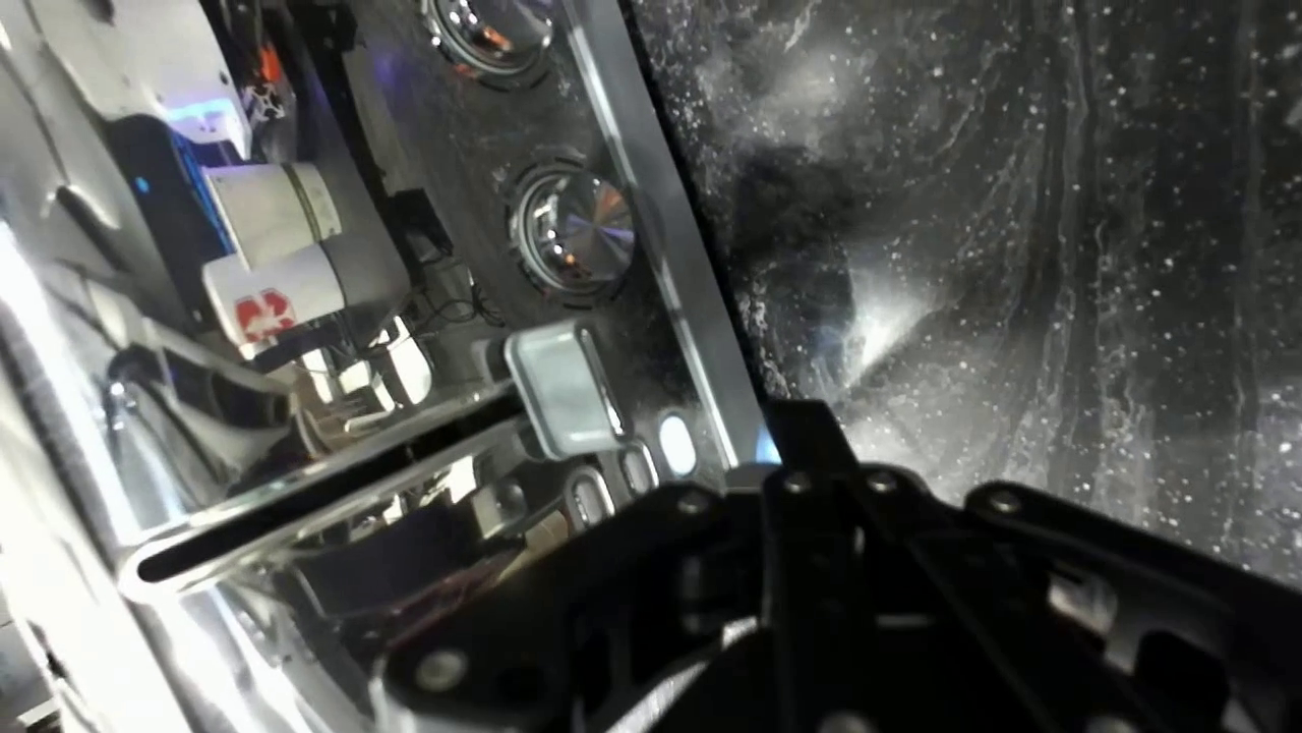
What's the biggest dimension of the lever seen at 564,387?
Estimated 3.0 centimetres.
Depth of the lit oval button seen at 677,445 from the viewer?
Roughly 20.7 centimetres from the viewpoint.
